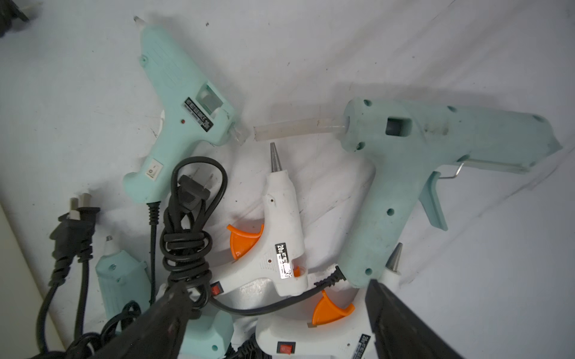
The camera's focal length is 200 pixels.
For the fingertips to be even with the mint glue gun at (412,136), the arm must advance 7.9cm.
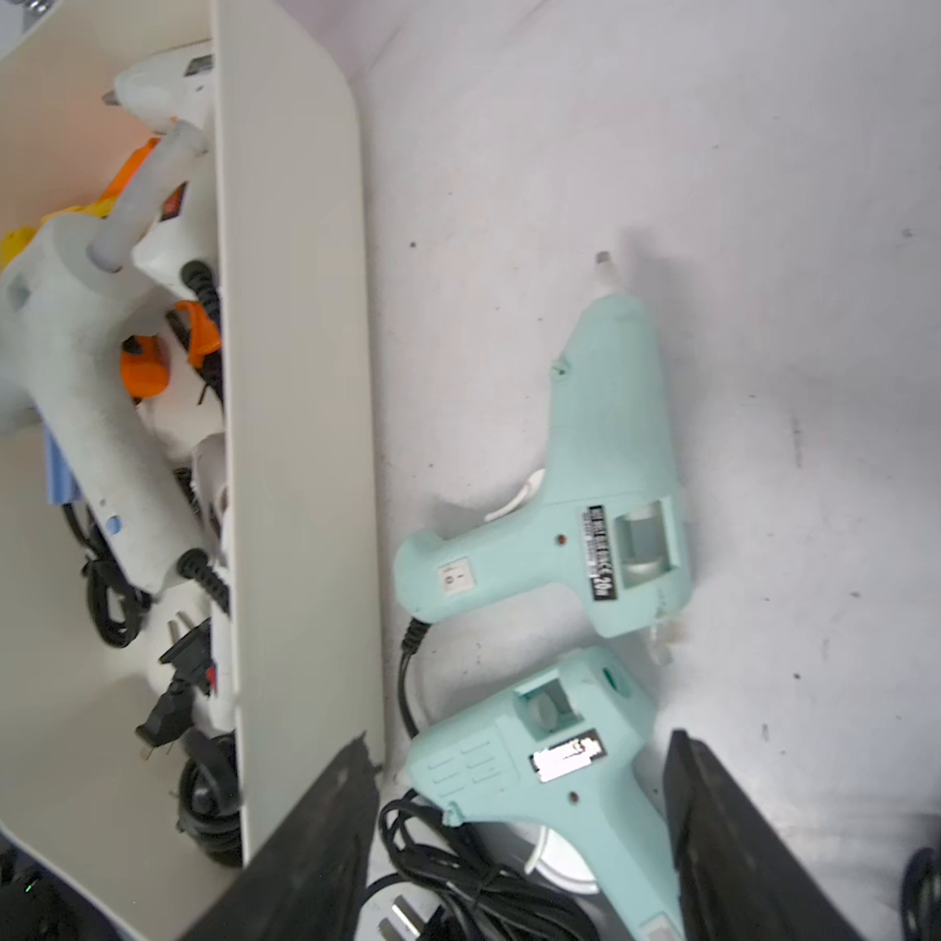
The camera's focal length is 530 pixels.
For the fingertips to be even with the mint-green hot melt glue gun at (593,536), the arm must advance 7.6cm.
